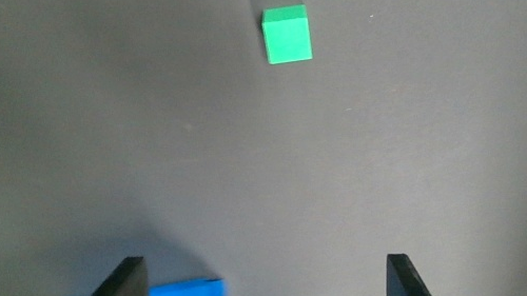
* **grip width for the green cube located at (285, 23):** 3.5cm
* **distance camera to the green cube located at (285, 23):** 32.2cm
